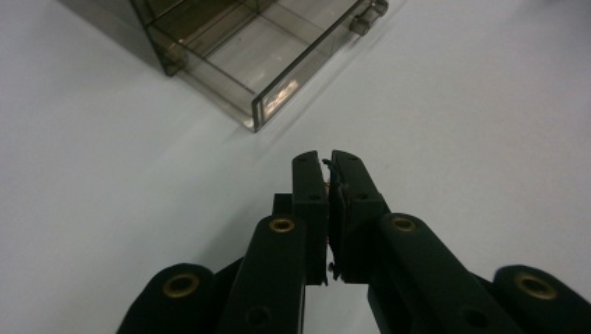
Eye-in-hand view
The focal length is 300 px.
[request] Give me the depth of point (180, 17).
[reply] 18.6cm.
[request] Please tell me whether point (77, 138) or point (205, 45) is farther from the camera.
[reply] Point (205, 45).
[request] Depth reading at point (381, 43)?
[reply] 21.8cm.
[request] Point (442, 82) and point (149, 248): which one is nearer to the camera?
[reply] Point (149, 248).
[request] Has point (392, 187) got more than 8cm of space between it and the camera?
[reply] Yes.
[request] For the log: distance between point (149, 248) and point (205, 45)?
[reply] 13.9cm.
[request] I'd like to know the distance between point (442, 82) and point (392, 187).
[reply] 8.8cm.
